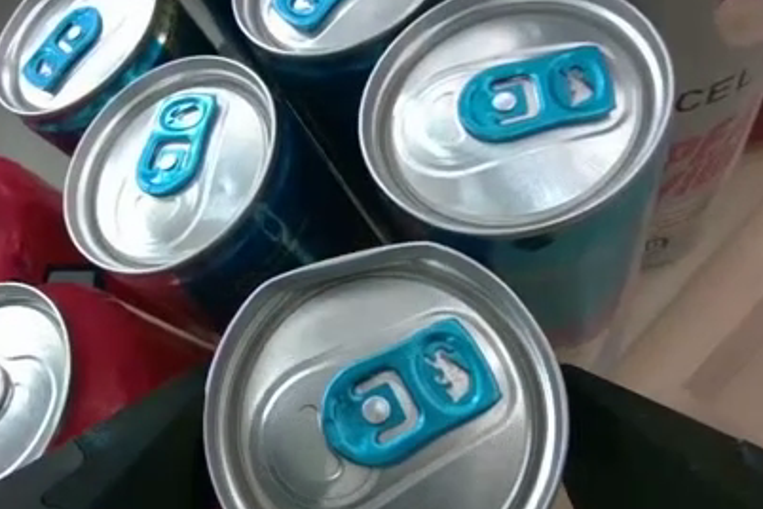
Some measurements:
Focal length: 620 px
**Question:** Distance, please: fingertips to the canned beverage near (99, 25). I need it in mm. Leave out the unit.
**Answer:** 114

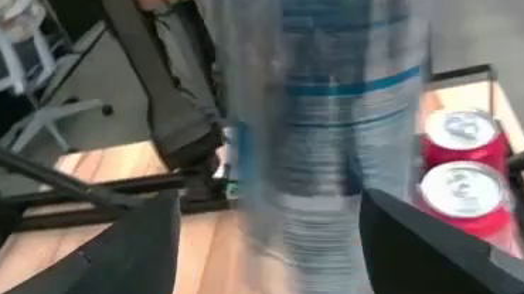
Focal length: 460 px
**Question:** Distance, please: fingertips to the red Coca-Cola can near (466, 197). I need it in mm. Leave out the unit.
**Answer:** 273

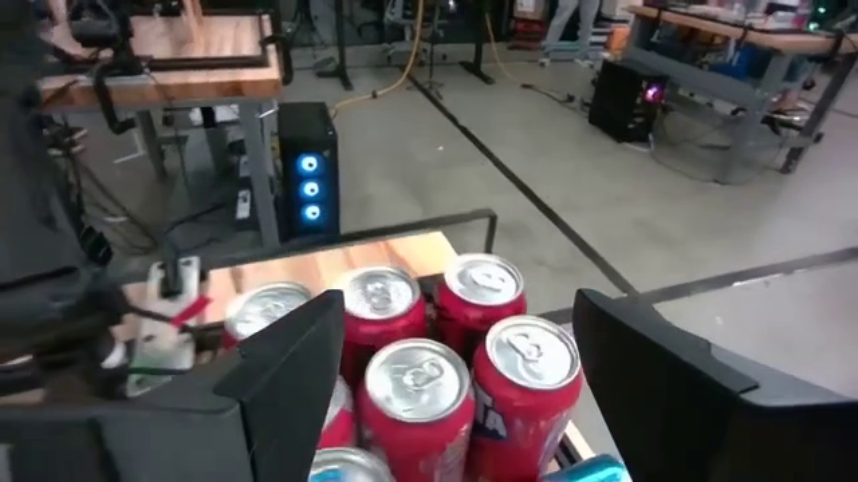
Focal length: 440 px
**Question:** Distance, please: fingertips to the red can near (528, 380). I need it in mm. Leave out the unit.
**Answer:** 149

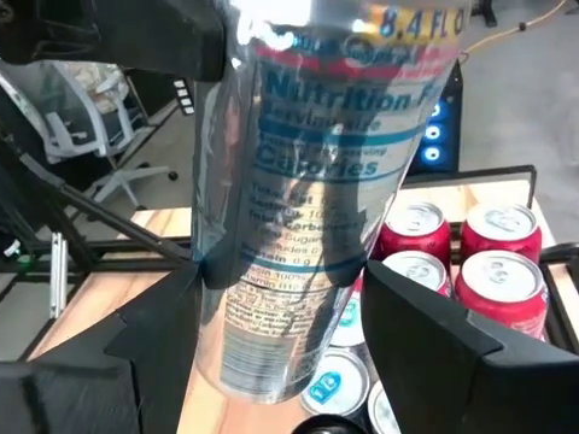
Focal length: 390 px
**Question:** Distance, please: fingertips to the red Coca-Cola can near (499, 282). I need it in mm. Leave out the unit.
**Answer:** 285

